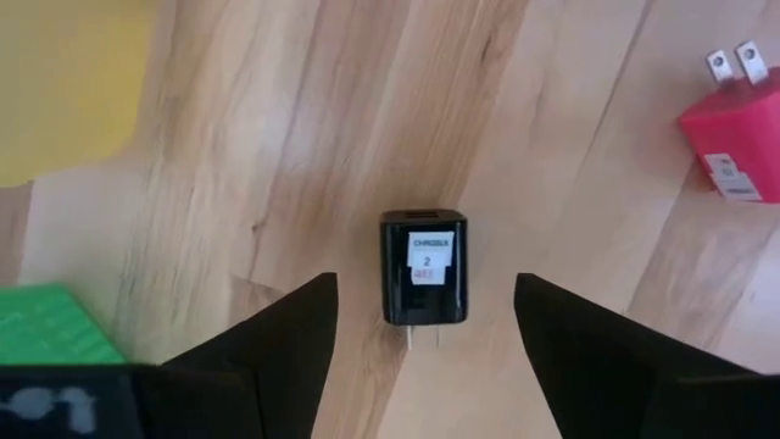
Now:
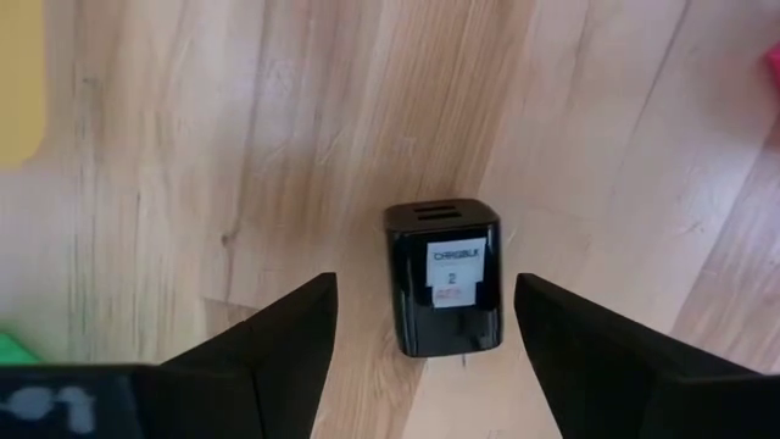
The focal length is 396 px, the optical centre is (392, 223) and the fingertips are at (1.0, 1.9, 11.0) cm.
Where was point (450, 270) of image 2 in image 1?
[426, 255]
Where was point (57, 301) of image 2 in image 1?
[114, 268]
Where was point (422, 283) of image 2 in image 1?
[404, 264]
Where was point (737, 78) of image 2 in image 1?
[658, 135]
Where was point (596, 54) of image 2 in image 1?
[551, 108]
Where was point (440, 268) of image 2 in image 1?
[418, 253]
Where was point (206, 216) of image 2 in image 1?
[242, 207]
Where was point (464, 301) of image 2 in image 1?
[436, 281]
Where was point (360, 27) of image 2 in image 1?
[375, 76]
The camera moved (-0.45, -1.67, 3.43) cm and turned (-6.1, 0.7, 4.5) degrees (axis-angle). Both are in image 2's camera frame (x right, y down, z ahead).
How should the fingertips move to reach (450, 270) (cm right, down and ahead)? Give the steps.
Match in image 1: (426, 255)
Lens distortion: small
With the camera's turn undone = (426, 255) rotated by (6.1, -0.7, -4.5) degrees = (422, 210)
Shift in y = 210 - 270 = -60 px
Pixels from centre = 210 - 223 = -13 px
Depth = (focal length * move down - pixels from centre * move ahead) / shift = (396 * (-1.67) - (-13) * 3.43) / (-60) = (-661.32 - (-44.59)) / (-60) = -616.73 / (-60) = 10.3 cm
Right of the camera = (x - centre x) * depth / focal length = (450 - 392) * 10.3 / 396 = 1.5 cm
Down from the camera = (y - centre y) * depth / focal length = (270 - 223) * 10.3 / 396 = 1.2 cm
Offset = (right, down, depth) - fingertips = (1.5, 1.2, 10.3) - (1.0, 1.9, 11.0) = (0.5, -0.7, -0.7) cm
Between the fingers? yes
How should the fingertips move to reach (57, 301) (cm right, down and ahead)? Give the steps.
Match in image 1: (114, 268)
Lens distortion: small
With the camera's turn undone = (114, 268) rotated by (6.1, -0.7, -4.5) degrees = (112, 248)
Shift in x = 112 - 57 = 55 px
Pixels from centre = 112 - 392 = -280 px
Depth = (focal length * move right - pixels from centre * move ahead) / shift = (396 * (-0.45) - (-280) * 3.43) / 55 = (-178.2 - (-960.4)) / 55 = 782.2 / 55 = 14.2 cm
Right of the camera ≈ -12.2 cm
Down from the camera ≈ 2.8 cm
Offset = (right, down, depth) - fingertips = (-12.2, 2.8, 14.2) - (1.0, 1.9, 11.0) = (-13.2, 0.9, 3.2) cm
Between the fingers? no
